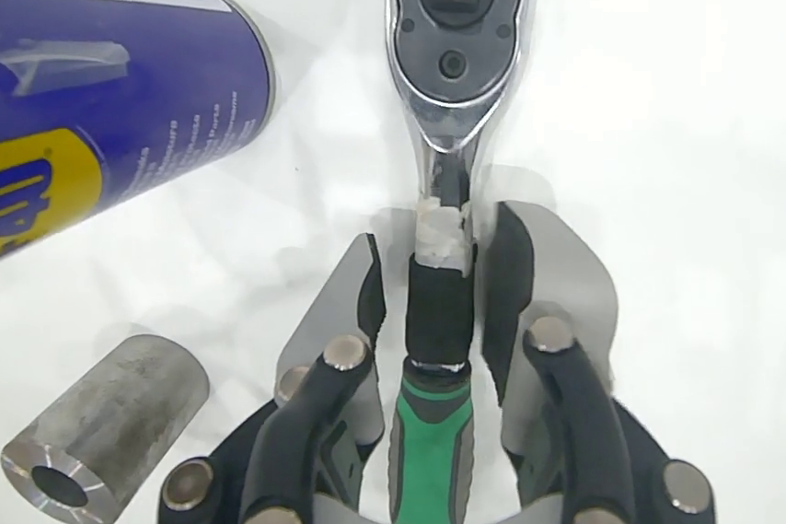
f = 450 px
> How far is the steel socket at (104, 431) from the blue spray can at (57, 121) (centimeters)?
Straight line: 11.1cm.
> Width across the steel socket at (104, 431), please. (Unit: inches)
My estimate is 1.4in.
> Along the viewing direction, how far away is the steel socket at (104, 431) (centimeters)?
12.6cm.
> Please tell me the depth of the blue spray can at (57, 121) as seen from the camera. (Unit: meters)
Approximately 0.058m.
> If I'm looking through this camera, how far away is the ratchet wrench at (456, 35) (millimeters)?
Depth: 88mm.
